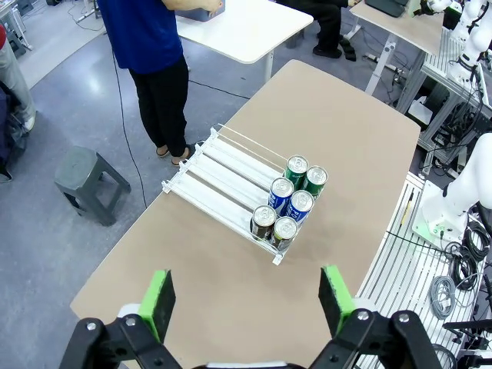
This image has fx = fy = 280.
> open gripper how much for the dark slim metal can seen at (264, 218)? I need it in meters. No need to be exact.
0.05 m
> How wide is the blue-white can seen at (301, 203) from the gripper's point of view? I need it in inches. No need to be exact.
2 in
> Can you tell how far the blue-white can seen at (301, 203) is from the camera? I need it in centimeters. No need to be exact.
60 cm
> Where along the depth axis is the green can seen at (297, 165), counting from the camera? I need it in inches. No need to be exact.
25 in
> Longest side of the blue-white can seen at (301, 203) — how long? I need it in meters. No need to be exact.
0.07 m
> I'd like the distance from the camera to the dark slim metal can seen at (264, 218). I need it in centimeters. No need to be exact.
60 cm
